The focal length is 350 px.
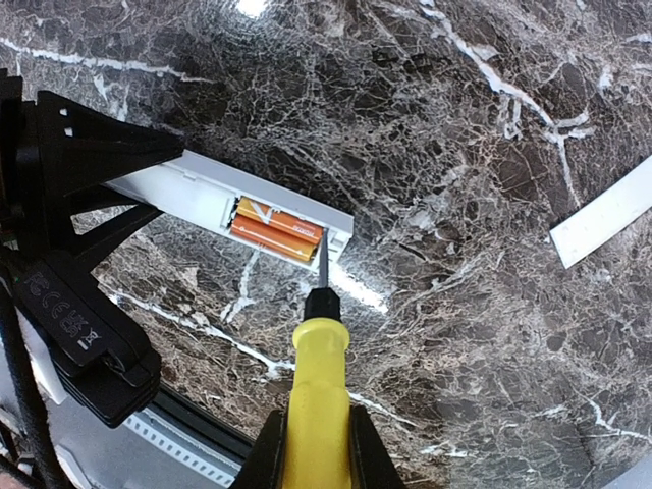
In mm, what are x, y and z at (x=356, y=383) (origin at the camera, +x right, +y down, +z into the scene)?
(28, 98, 235)

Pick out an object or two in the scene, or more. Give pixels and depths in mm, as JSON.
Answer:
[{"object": "flat white cover strip", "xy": [606, 216], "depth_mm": 156}, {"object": "remote", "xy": [238, 199], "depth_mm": 165}, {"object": "yellow-handled screwdriver", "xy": [318, 397], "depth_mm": 86}]

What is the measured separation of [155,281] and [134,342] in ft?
0.546

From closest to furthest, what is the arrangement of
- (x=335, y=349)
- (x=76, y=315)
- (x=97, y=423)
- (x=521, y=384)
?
(x=76, y=315) < (x=335, y=349) < (x=521, y=384) < (x=97, y=423)

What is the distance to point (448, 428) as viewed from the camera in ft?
0.786

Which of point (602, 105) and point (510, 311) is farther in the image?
point (510, 311)

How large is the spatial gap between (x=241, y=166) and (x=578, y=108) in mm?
191

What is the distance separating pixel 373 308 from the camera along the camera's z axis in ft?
0.685

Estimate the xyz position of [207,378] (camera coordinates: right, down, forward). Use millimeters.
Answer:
(-89, 109, 263)

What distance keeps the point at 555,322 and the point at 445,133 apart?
0.473 ft

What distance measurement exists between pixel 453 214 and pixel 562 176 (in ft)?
0.225

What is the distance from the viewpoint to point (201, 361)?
0.255m

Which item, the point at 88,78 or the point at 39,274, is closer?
the point at 39,274

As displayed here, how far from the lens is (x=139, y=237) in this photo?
222mm

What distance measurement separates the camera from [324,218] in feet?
0.557

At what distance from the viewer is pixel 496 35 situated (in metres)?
0.137

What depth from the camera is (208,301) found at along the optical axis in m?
0.230

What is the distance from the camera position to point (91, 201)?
15.9 centimetres
